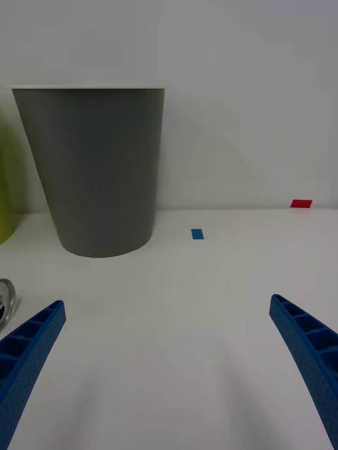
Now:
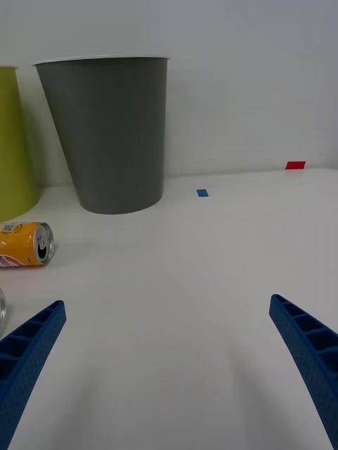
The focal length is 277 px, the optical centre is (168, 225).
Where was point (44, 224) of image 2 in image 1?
[5, 280]
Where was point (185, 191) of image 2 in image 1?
[179, 230]
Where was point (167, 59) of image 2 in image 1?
[164, 90]
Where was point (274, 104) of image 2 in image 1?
[281, 139]
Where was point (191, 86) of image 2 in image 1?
[192, 115]
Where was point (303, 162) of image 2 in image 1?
[310, 201]
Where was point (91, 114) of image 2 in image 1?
[73, 149]
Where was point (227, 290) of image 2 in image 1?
[218, 385]
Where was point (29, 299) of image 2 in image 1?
out of view
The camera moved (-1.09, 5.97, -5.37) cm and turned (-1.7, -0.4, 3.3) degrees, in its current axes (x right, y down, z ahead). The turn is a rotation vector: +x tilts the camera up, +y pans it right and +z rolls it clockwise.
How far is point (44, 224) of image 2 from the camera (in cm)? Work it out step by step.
Same point in image 1: (5, 280)
Lens distortion: small
Without the rotation = (5, 280) rotated by (1.7, 0.4, -3.3) degrees = (12, 280)
Parallax in y = 280 - 224 = 56 px
Pixels from centre = 280 - 225 = 55 px
Depth = (focal length × move down - pixels from centre × move ahead) / parallax = (277 × 5.97 - 55 × (-5.37)) / 56 = (1653.69 - (-295.35)) / 56 = 1949.04 / 56 = 34.8 cm
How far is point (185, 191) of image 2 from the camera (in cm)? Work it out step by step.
Same point in image 1: (179, 230)
Lens distortion: small
Without the rotation = (179, 230) rotated by (1.7, 0.4, -3.3) degrees = (181, 221)
Parallax in y = 221 - 191 = 30 px
Pixels from centre = 221 - 225 = -4 px
Depth = (focal length × move down - pixels from centre × move ahead) / parallax = (277 × 5.97 - (-4) × (-5.37)) / 30 = (1653.69 - 21.48) / 30 = 1632.21 / 30 = 54.4 cm
